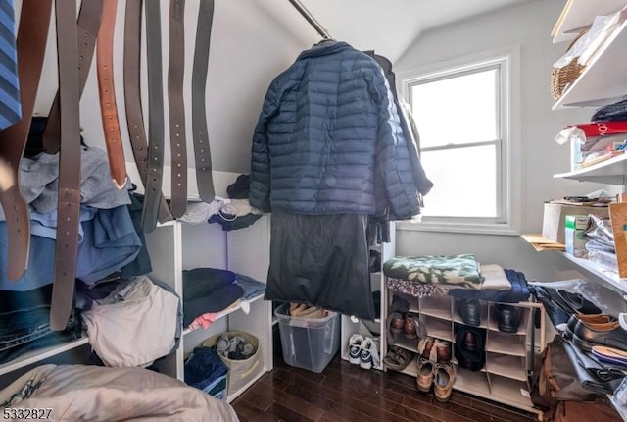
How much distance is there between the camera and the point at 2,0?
0.37 meters

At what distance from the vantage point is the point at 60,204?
1.75 feet

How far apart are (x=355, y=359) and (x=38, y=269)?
172 centimetres

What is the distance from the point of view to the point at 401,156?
1.10 m

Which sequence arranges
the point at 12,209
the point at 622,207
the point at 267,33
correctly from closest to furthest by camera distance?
the point at 12,209 < the point at 622,207 < the point at 267,33

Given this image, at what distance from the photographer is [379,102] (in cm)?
109

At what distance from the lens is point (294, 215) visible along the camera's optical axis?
48.9 inches

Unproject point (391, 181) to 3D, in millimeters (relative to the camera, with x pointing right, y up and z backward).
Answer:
(295, 113, -1061)

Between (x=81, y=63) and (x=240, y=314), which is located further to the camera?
(x=240, y=314)

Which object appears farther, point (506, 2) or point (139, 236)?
point (506, 2)

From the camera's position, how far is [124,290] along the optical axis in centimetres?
112

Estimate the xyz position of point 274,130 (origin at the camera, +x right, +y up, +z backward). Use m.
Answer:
(-0.17, 0.36, -1.25)

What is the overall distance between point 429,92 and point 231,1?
1636 millimetres

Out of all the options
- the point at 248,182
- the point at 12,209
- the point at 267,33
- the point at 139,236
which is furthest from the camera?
the point at 248,182

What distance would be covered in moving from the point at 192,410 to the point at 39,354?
1.67 feet

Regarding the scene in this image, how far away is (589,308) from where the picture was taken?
113 centimetres

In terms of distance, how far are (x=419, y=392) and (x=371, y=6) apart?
2.14m

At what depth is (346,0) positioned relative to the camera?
1367 millimetres

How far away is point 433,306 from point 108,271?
172cm

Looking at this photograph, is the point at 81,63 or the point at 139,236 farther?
the point at 139,236

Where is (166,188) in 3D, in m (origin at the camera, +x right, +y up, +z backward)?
(-0.74, 0.11, -1.40)

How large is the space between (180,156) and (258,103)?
99cm

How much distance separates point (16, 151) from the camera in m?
0.48
